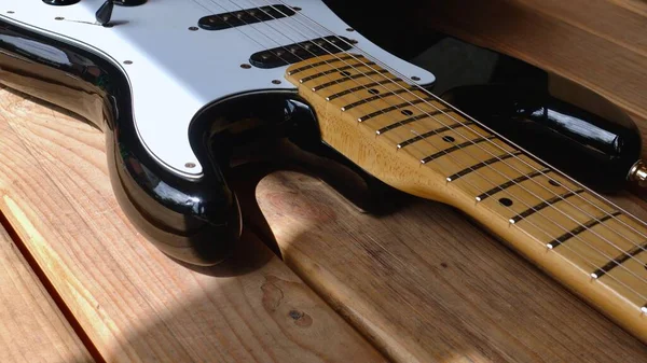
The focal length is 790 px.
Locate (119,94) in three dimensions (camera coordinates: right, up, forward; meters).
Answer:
(-0.18, 0.08, 0.69)

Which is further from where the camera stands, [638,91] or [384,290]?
[638,91]

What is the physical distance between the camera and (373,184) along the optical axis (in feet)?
2.21

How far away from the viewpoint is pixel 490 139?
613mm

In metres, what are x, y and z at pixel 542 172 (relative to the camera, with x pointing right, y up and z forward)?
(0.16, 0.01, 0.57)

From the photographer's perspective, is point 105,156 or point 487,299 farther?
point 105,156

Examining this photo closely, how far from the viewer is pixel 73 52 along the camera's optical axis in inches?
29.5

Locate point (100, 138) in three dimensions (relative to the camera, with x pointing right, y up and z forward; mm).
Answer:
(-222, 43, 782)

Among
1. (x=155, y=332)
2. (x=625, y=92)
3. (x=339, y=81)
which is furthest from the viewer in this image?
(x=625, y=92)

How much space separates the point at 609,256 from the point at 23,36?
1.91 ft

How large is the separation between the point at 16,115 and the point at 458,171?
0.48 m

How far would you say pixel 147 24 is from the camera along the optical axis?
799mm

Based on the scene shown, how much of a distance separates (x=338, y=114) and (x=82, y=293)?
0.25m

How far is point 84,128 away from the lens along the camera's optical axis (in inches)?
31.3

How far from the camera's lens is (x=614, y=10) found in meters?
1.08

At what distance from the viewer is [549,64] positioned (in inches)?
37.4

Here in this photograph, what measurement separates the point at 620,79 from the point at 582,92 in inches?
9.2

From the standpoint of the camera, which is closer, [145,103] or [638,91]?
[145,103]

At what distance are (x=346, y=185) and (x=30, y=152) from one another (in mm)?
309

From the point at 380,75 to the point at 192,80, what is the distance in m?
0.17

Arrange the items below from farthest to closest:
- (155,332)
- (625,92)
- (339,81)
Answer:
(625,92) > (339,81) > (155,332)

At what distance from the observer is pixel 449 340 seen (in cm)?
59

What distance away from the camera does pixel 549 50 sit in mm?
976
